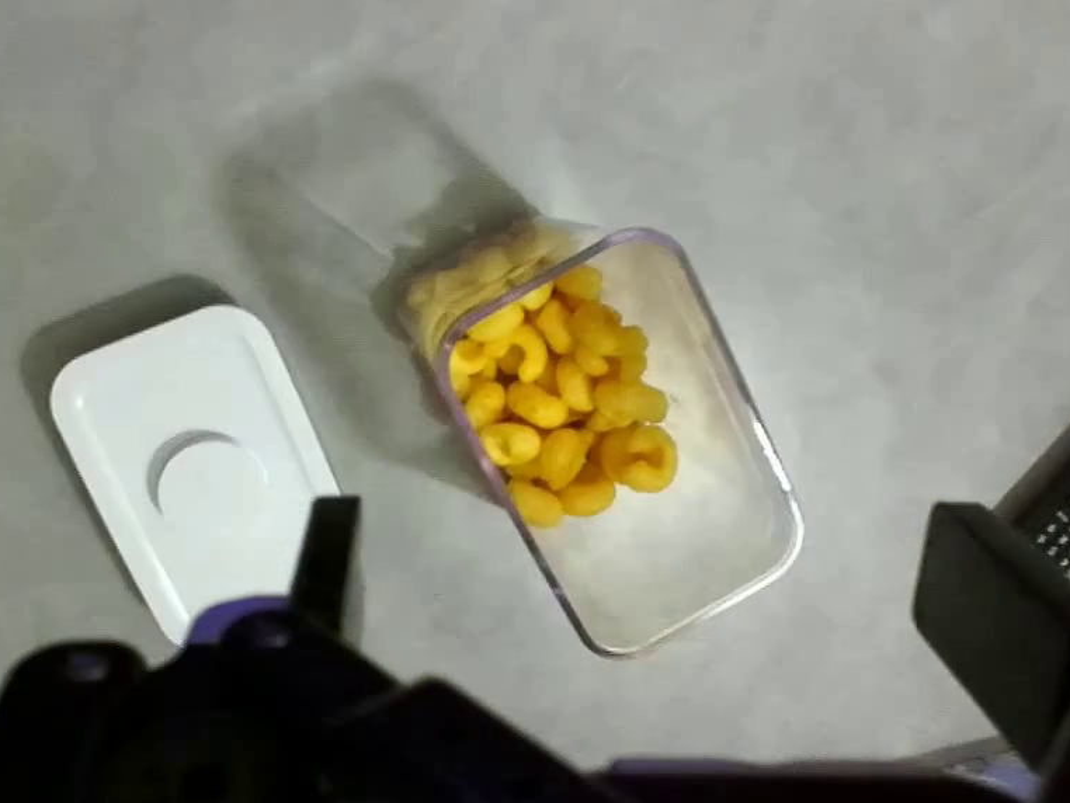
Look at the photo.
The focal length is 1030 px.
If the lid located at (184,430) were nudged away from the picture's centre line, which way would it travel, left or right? left
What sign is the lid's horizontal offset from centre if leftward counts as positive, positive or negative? positive
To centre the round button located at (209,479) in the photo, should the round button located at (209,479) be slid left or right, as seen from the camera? right
